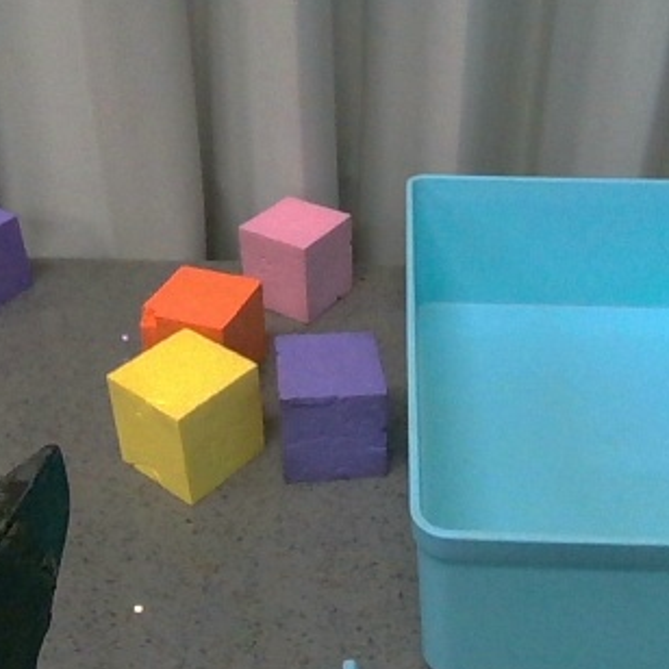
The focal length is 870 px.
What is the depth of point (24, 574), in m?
0.087
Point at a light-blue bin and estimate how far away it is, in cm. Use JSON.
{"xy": [626, 346], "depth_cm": 59.8}
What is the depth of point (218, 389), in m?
0.461
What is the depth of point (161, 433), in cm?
45.8
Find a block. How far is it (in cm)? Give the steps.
Location: (187, 400)
Opposite edges: (150, 347), (229, 475)
Apparent size = sqrt((229 - 150)^2 + (475 - 347)^2) = 150 px
True size: about 8.4 cm
Depth = focal length * true size / apparent size = 870 * 8.4 / 150 = 48.7 cm
